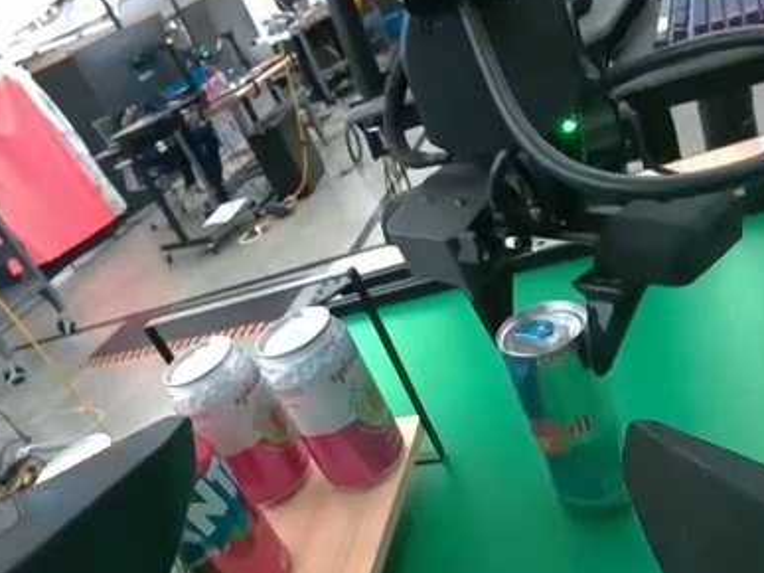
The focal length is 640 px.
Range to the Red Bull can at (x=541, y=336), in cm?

Approximately 35.2cm.

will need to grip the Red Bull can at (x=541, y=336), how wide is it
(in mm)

About 48mm across.

